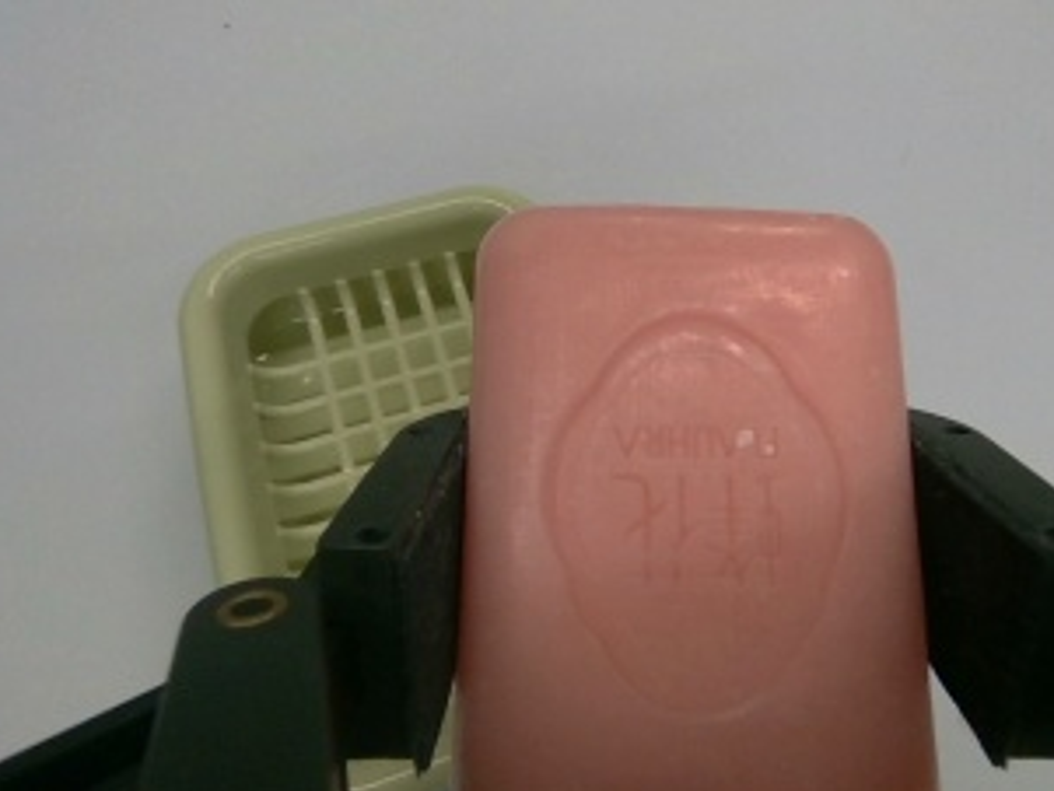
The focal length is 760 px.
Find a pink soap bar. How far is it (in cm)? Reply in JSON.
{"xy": [695, 663], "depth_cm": 7.3}
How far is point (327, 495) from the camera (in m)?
0.16
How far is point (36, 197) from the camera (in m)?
0.20
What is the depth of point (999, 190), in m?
0.22
